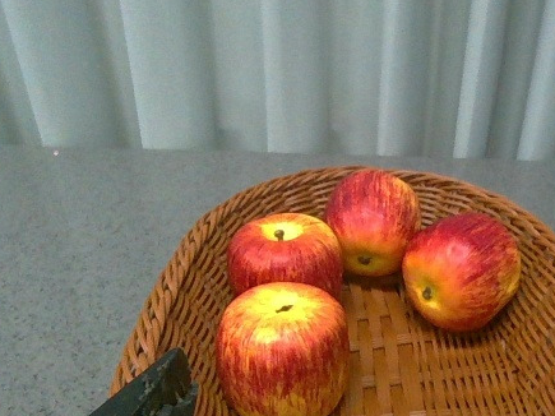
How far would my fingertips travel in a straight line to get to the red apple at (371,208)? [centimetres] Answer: 24.6
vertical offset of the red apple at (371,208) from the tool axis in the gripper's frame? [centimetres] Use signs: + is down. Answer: 7.9
